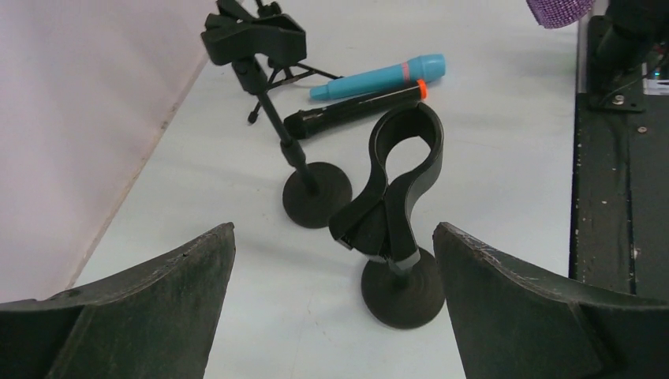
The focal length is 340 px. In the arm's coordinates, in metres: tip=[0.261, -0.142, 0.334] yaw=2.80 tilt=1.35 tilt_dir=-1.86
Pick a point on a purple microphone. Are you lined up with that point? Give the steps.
Purple microphone: at (551, 17)
Where the gripper would land, going straight down: (390, 319)
Offset right in the image ~ 0.152 m
Offset up in the image ~ 0.174 m
Image right, in the arm's axes = (cos(yaw), sin(yaw)) = (cos(2.80), sin(2.80)) = (-0.942, 0.335)
Image up, in the arm's axes = (-sin(yaw), cos(yaw)) = (-0.335, -0.942)
Move = offset right * image right + offset up * image up = 0.152 * (-0.942, 0.335) + 0.174 * (-0.335, -0.942) = (-0.201, -0.113) m
New position = tip + move = (0.261, -0.142) + (-0.201, -0.113) = (0.060, -0.255) m
Length of the move = sqrt((-0.201)**2 + (-0.113)**2) = 0.231 m
Lined up (within 0.02 m)? 0.231 >= 0.02, so no
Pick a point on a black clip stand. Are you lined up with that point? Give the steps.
Black clip stand: at (240, 35)
Where the gripper would land, going straight down: (390, 319)
Offset right in the image ~ -0.078 m
Offset up in the image ~ 0.171 m
Image right, in the arm's axes = (cos(yaw), sin(yaw)) = (cos(2.80), sin(2.80)) = (-0.942, 0.335)
Image up, in the arm's axes = (-sin(yaw), cos(yaw)) = (-0.335, -0.942)
Move = offset right * image right + offset up * image up = -0.078 * (-0.942, 0.335) + 0.171 * (-0.335, -0.942) = (0.016, -0.187) m
New position = tip + move = (0.261, -0.142) + (0.016, -0.187) = (0.277, -0.329) m
Length of the move = sqrt(0.016**2 + (-0.187)**2) = 0.188 m
Lined up (within 0.02 m)? 0.188 >= 0.02, so no
